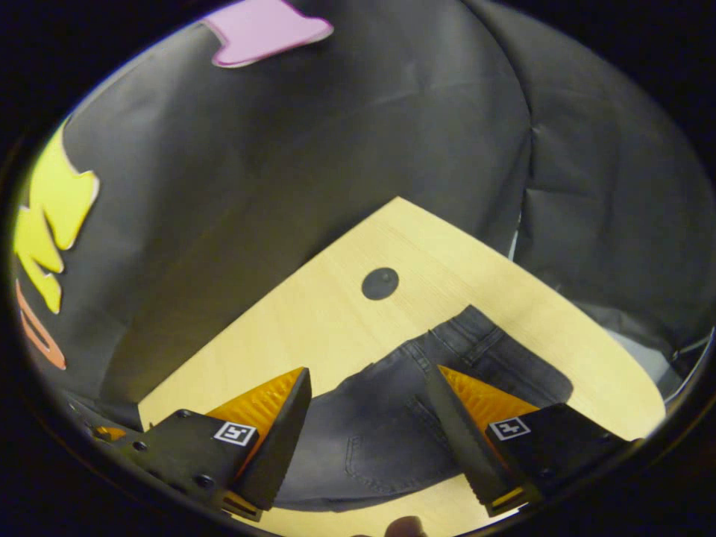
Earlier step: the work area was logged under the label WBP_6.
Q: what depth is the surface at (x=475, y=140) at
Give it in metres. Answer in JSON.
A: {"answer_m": 0.400}
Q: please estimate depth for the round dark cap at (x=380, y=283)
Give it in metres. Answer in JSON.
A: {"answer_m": 0.334}
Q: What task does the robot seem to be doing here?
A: It seems to be handling a pair of dark trousers on a table, perhaps to fold them.
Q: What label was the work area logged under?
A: WBP_6
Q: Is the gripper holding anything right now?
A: Nothing that can be seen; its jaws are open.
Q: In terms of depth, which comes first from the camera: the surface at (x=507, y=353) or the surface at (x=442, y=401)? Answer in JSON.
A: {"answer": "surface at (x=442, y=401)"}
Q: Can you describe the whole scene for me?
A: A pair of dark trousers lies on a light wooden table with a round dark cap set in its surface, and two black and orange gripper jaws reach in from the bottom. Dark sheeting covers the background, with pink, yellow and orange shapes on it at the top and left.
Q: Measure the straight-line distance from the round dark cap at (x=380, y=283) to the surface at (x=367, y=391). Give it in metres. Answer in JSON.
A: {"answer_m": 0.166}
